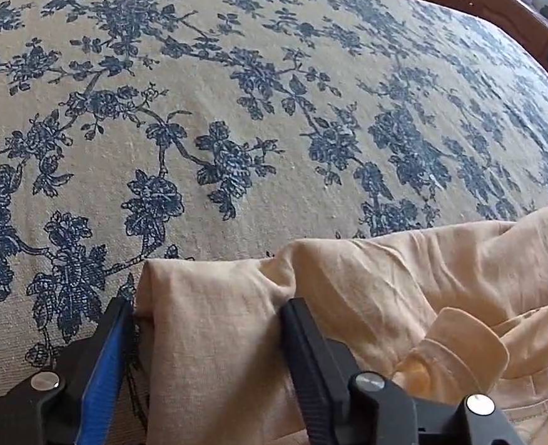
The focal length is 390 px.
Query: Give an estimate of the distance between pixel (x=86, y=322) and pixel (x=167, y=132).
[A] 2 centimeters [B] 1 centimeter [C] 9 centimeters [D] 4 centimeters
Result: C
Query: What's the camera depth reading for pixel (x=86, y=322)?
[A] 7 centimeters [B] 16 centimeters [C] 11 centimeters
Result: C
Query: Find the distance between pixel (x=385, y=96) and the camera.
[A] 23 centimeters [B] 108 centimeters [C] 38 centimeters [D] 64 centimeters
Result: A
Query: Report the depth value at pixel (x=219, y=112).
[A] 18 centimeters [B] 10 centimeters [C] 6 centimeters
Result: A
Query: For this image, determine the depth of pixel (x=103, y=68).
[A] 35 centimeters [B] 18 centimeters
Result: B
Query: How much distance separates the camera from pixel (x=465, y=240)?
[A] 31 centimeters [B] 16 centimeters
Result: B
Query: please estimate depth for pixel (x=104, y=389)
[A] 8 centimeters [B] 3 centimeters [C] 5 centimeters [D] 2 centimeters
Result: A
